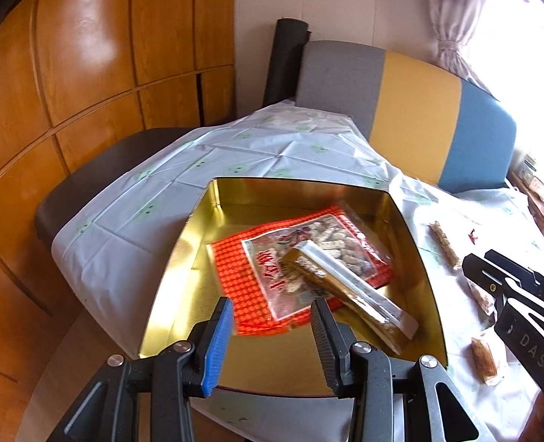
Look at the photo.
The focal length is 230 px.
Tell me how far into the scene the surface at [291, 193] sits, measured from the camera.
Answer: 34.4 centimeters
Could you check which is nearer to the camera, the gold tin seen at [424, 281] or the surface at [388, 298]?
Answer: the gold tin seen at [424, 281]
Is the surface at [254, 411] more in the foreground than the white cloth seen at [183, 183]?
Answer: yes
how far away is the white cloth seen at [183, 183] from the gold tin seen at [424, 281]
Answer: 42.3 centimeters
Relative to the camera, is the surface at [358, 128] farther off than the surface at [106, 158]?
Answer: yes
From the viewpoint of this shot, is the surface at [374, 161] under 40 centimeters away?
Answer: no
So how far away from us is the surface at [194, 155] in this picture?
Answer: 51.0 centimeters
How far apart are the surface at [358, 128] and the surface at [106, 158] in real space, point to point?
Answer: 98.4 centimeters
